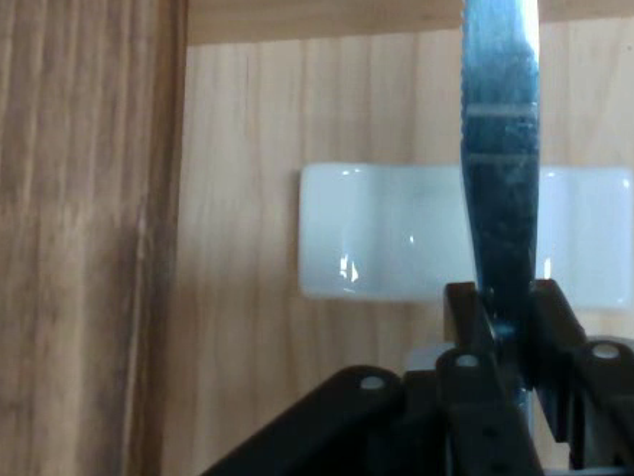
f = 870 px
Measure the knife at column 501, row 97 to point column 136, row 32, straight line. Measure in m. The straight-line distance between the knife at column 501, row 97 and point column 136, row 32 is 0.086 metres.
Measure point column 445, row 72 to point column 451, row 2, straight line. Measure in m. The straight-line distance between point column 445, row 72 and point column 451, row 2 is 0.026 metres.
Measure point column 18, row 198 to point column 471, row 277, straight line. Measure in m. The straight-line distance between point column 18, row 198 and point column 471, row 277 is 0.130 metres.
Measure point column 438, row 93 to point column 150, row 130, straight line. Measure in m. The straight-line distance between point column 438, row 93 and point column 150, row 130 is 0.123 metres.
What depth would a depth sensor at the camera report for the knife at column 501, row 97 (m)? Measured from the camera, the knife at column 501, row 97 is 0.166 metres away.
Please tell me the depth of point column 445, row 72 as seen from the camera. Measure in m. The photo places point column 445, row 72 at a depth of 0.289 metres.
